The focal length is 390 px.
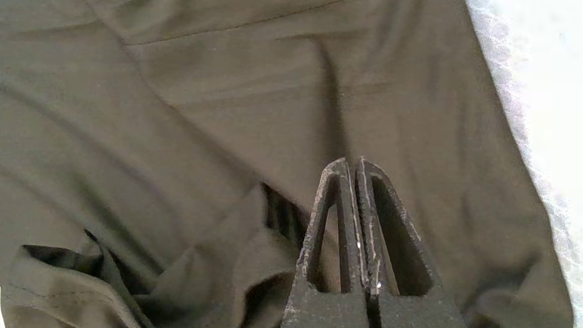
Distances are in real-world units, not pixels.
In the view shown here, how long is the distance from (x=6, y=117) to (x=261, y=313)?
18.1 centimetres

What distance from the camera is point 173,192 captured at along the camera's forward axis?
0.211m

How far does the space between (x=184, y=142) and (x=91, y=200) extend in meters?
0.061

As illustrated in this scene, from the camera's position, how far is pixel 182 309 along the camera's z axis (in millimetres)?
198

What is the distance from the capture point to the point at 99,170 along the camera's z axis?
21.9cm

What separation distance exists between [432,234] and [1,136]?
0.785ft

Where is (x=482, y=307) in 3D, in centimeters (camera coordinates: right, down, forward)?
(8.2, 6.2, 16.1)

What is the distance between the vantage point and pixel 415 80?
175mm

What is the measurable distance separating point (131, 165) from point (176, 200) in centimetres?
3.1

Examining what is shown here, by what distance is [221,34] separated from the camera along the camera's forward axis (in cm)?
19.2

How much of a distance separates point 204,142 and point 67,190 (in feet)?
0.267

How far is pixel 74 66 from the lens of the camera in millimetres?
225

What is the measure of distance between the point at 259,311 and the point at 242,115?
95 mm

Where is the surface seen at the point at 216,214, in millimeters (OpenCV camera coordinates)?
(-39, 27, 207)

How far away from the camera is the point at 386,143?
17.9 centimetres

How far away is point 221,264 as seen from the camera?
19.9cm

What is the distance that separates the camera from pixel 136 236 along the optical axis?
0.703 feet

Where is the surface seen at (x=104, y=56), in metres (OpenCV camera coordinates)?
(-0.101, -0.058, 0.222)
